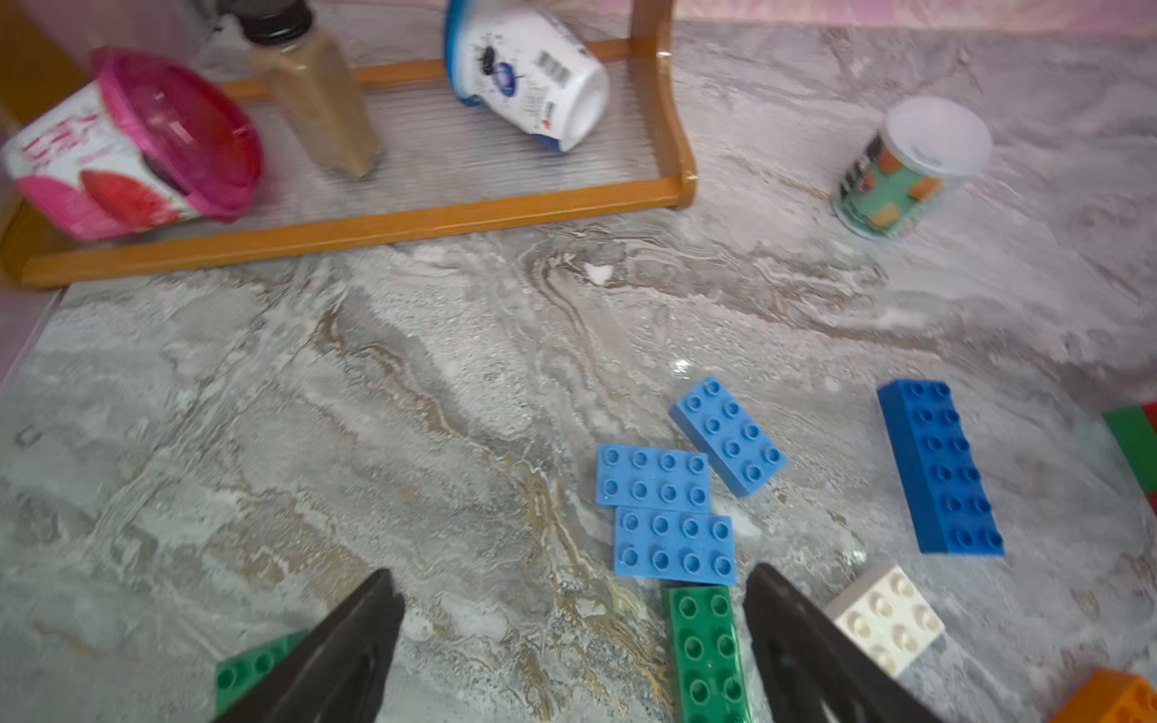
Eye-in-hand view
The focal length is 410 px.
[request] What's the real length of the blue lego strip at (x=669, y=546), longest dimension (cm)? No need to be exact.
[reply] Best guess, 6 centimeters.
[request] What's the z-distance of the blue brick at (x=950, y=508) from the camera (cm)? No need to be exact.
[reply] The depth is 22 centimeters.
